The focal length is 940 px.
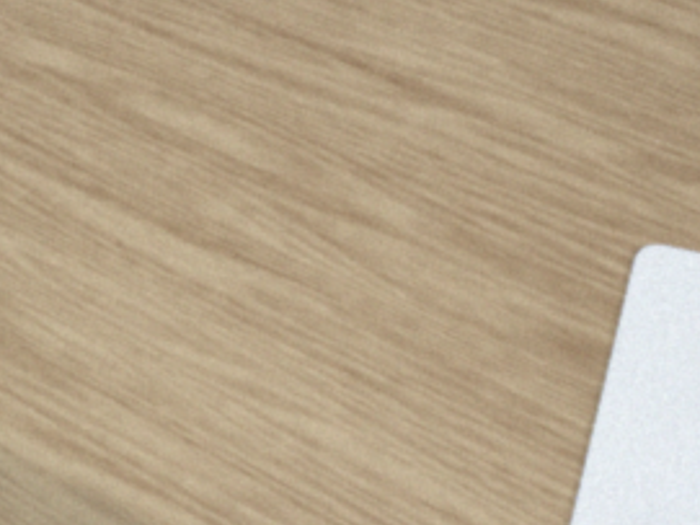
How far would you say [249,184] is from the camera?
17.93 inches

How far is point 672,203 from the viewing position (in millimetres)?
429

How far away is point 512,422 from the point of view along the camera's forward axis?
0.395m

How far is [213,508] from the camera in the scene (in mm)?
392

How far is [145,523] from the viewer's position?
392mm
